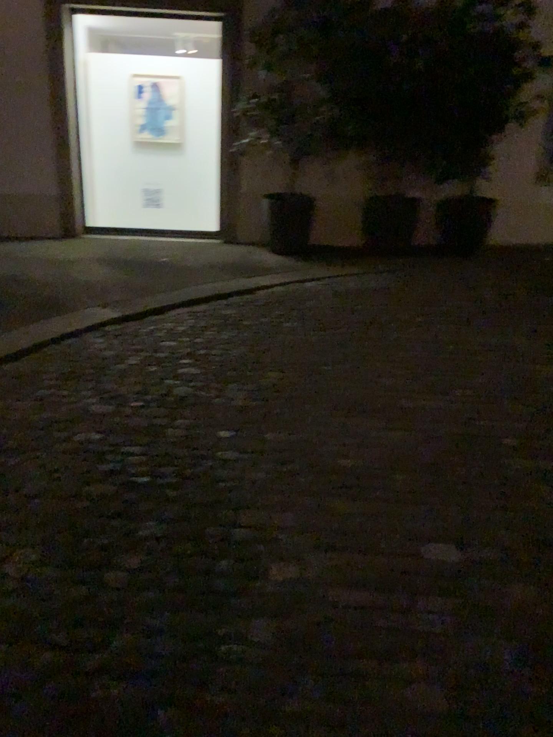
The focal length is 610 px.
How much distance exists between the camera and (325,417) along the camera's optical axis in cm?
292

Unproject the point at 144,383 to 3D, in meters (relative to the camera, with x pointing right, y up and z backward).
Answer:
(-0.70, -0.12, -3.28)

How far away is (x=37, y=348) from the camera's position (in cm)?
370

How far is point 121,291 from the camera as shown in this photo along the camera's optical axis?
16.1 feet

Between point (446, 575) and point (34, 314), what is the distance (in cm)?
338

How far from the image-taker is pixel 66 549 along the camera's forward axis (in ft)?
6.66

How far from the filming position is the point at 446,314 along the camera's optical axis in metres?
4.50

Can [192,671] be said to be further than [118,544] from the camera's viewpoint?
No

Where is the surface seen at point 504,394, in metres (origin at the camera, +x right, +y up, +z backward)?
(1.18, -0.18, -3.16)

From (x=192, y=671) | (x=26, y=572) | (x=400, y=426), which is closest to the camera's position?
(x=192, y=671)

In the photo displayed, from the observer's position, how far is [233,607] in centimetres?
179

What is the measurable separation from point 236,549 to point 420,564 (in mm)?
598

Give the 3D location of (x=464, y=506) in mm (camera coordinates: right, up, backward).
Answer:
(692, -538, -2248)

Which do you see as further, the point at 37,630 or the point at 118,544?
the point at 118,544

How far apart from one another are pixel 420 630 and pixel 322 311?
3074 millimetres

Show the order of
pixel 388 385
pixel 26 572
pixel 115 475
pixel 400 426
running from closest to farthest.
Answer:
pixel 26 572, pixel 115 475, pixel 400 426, pixel 388 385

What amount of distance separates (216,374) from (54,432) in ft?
3.12

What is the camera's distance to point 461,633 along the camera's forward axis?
1696 millimetres

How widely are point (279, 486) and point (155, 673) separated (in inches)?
36.2

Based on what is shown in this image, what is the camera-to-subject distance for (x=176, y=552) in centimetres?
202

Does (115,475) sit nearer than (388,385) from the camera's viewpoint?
Yes

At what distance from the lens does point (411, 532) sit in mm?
2107

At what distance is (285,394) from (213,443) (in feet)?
1.97
